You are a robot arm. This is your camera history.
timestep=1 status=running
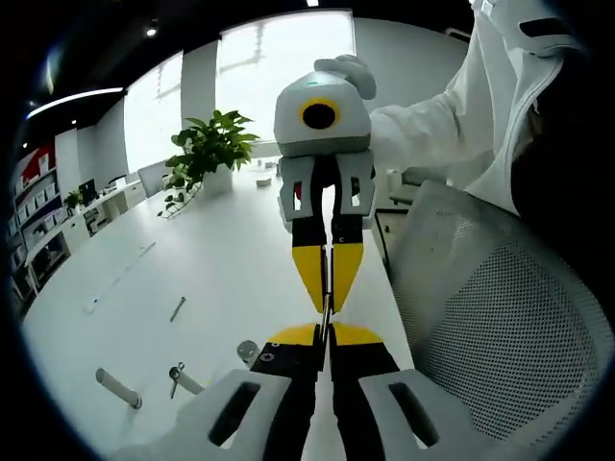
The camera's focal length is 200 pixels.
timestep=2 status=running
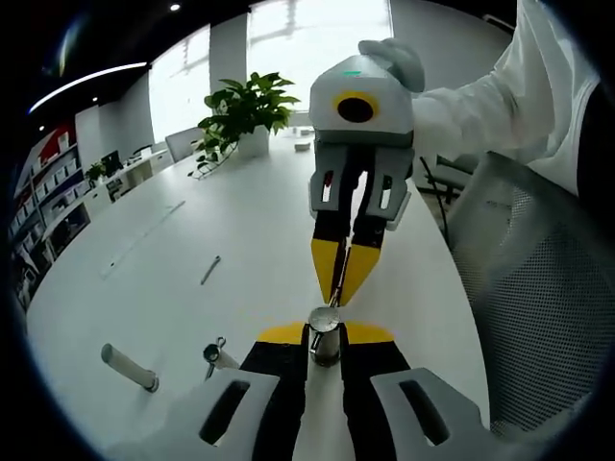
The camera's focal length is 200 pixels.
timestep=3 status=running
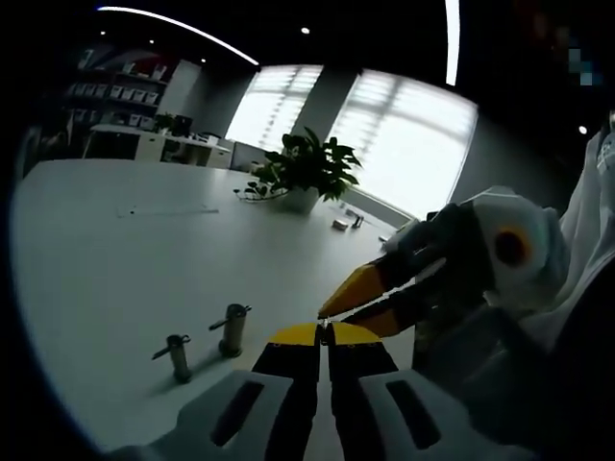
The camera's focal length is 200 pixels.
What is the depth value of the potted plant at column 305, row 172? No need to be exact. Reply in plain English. As far as I can tell, the potted plant at column 305, row 172 is 31 inches from the camera.
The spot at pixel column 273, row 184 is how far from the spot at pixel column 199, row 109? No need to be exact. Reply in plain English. Measured in 3D, the distance from the spot at pixel column 199, row 109 to the spot at pixel column 273, row 184 is 208 inches.
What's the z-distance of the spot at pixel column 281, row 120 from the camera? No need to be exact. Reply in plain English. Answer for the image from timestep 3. The estimated depth of the spot at pixel column 281, row 120 from the camera is 116 inches.
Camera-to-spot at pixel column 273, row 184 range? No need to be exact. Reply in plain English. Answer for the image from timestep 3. The camera sees the spot at pixel column 273, row 184 at a depth of 30 inches.
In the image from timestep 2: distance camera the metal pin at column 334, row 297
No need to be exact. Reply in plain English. Relative to the camera, the metal pin at column 334, row 297 sits at a depth of 6 inches.
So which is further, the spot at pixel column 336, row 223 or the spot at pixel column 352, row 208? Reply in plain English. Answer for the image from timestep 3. Seen from the camera, of the spot at pixel column 336, row 223 and the spot at pixel column 352, row 208 the further one is the spot at pixel column 352, row 208.
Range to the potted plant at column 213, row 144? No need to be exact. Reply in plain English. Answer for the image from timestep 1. The image puts the potted plant at column 213, row 144 at a depth of 26 inches.
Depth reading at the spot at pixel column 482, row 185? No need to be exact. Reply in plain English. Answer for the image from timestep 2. Seen from the camera, the spot at pixel column 482, row 185 lies at a depth of 9 inches.
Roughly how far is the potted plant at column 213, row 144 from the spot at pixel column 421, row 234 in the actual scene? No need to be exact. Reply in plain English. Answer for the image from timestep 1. distance from the potted plant at column 213, row 144 to the spot at pixel column 421, row 234 is roughly 30 inches
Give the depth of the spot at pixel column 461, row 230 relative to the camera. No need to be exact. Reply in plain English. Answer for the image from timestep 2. The range from the camera to the spot at pixel column 461, row 230 is 10 inches.
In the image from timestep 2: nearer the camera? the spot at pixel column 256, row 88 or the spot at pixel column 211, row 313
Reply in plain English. Of the spot at pixel column 211, row 313 and the spot at pixel column 256, row 88, the one nearer the lens is the spot at pixel column 211, row 313.
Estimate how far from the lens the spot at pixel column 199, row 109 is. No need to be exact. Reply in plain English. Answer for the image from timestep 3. The range from the camera to the spot at pixel column 199, row 109 is 152 inches.
